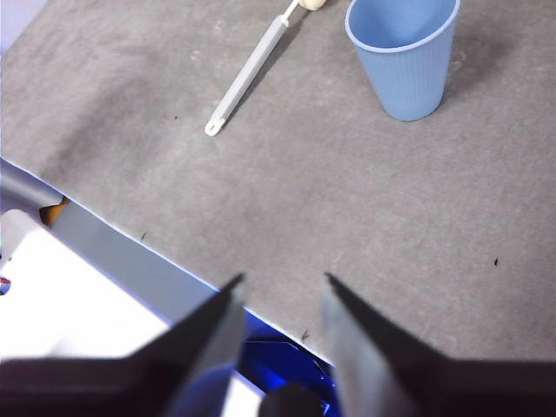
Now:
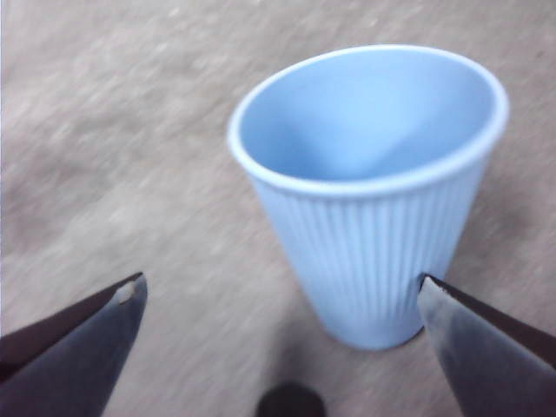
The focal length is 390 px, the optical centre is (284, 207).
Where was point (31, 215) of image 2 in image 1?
[221, 77]
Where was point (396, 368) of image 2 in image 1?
[423, 122]
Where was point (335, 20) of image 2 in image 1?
out of view
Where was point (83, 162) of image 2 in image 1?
[240, 43]
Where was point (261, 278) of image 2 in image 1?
[355, 93]
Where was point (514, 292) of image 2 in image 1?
[488, 82]
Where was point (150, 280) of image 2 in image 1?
[296, 101]
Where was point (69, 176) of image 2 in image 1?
[234, 53]
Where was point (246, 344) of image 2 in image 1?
[350, 122]
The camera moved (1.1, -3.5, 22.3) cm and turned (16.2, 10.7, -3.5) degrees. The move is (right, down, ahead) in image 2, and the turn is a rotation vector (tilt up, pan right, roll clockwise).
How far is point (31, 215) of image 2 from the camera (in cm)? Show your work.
Match in image 1: (221, 77)
Lens distortion: small
Corrected for the turn = (221, 77) rotated by (-16.2, -10.7, 3.5) degrees = (153, 183)
Disparity in x = 153 - 31 = 122 px
Pixels from centre = 153 - 284 = -131 px
Depth = (focal length · move right - pixels from centre · move ahead) / disparity = (390 · 1.1 - (-131) · 22.3) / 122 = (429 - (-2921.3)) / 122 = 3350.3 / 122 = 27.5 cm
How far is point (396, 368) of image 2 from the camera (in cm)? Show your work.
Match in image 1: (423, 122)
Lens distortion: small
Corrected for the turn = (423, 122) rotated by (-16.2, -10.7, 3.5) degrees = (344, 241)
Disparity in y = 241 - 368 = -127 px
Pixels from centre = 241 - 207 = 34 px
Depth = (focal length · move down - pixels from centre · move ahead) / disparity = (390 · (-3.5) - 34 · 22.3) / (-127) = (-1365 - 758.2) / (-127) = -2123.2 / (-127) = 16.7 cm
